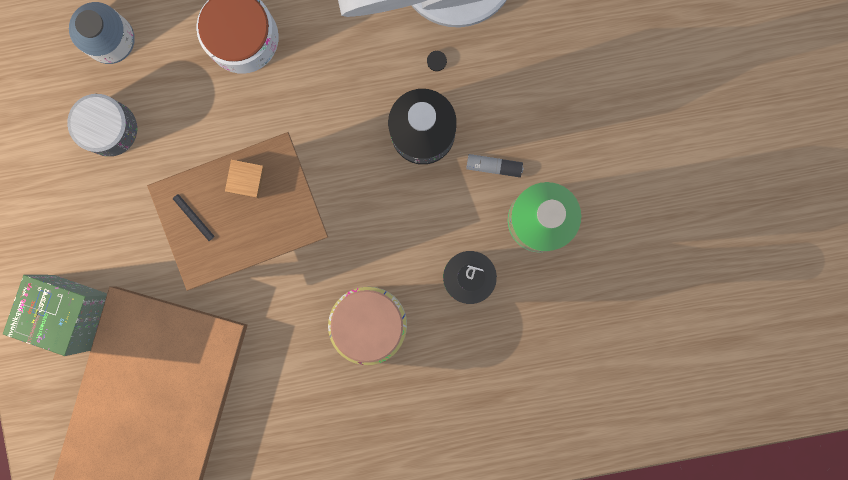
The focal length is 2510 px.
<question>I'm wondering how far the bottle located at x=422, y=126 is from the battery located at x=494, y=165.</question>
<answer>0.30m</answer>
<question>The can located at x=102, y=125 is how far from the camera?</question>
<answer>2.84m</answer>
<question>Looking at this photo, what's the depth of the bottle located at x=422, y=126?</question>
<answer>2.66m</answer>
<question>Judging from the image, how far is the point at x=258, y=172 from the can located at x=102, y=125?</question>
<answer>0.20m</answer>
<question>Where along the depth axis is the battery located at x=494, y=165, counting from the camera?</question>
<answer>2.95m</answer>
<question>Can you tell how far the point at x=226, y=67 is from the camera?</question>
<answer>2.90m</answer>
